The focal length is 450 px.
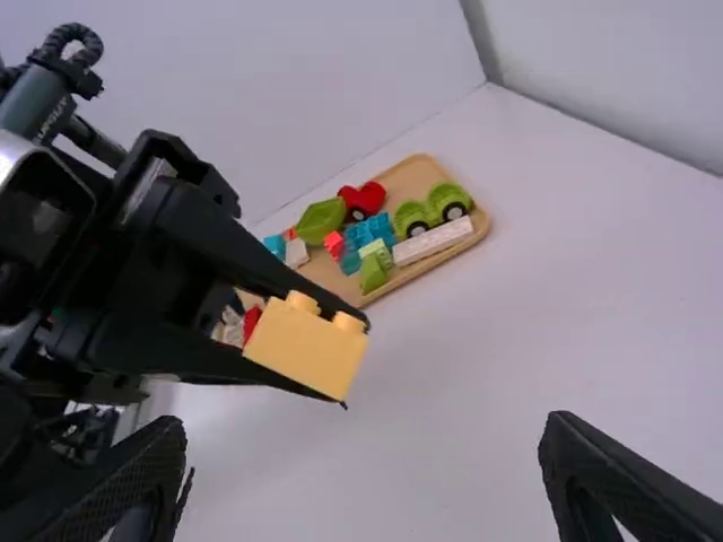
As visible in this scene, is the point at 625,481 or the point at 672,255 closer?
the point at 625,481

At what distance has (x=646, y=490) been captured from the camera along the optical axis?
0.061 m

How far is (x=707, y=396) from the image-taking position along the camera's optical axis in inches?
11.00

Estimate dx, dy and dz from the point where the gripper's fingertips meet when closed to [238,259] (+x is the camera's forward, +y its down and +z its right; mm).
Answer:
(54, -41, -42)

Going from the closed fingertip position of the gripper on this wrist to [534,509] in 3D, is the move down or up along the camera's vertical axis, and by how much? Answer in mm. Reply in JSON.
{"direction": "down", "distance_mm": 115}

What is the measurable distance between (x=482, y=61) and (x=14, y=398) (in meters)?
0.818

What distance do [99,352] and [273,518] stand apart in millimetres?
294

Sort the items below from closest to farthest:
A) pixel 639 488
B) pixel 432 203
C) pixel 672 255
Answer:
1. pixel 639 488
2. pixel 672 255
3. pixel 432 203

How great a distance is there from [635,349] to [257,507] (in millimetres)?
335

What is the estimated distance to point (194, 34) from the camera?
0.656 meters

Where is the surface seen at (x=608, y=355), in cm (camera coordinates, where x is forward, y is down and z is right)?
(33.1, 5.9, 18.5)

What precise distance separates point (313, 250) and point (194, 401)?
0.259 metres

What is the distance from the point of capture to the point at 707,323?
0.312 m

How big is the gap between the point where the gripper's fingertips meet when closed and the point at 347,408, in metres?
0.334

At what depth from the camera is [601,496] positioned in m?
0.072

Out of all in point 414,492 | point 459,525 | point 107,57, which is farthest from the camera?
point 107,57

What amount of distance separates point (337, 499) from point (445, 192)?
0.363 m

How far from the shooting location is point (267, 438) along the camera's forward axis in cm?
43.8

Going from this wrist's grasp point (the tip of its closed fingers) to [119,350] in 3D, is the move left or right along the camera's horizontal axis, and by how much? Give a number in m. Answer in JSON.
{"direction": "left", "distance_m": 0.078}

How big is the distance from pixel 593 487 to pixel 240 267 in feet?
0.380

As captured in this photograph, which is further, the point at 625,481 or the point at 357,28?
the point at 357,28

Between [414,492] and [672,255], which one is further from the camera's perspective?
[672,255]

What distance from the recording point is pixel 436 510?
1.020ft

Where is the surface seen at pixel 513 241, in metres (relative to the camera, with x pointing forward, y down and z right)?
(0.469, -0.037, 0.160)

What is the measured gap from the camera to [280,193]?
821mm

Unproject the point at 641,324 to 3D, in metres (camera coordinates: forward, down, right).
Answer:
(0.335, 0.037, 0.212)

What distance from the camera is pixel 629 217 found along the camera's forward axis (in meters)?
0.416
